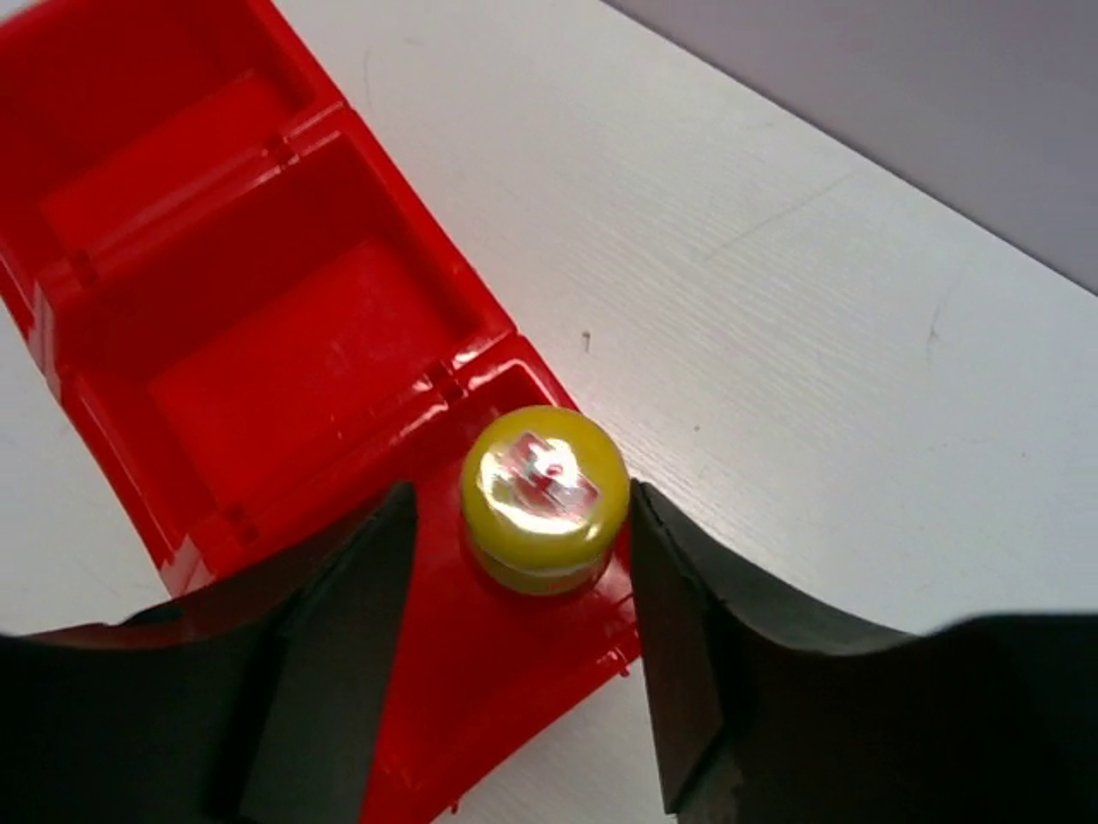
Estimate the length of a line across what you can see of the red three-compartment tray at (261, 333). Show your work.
Actual span ≈ 17.5 cm
Edge pixels: (120, 495), (452, 245)
Span in pixels = √((452 - 120)² + (495 - 245)²) = 416 px
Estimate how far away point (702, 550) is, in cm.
10.2
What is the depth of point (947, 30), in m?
0.275
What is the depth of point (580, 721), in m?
0.300
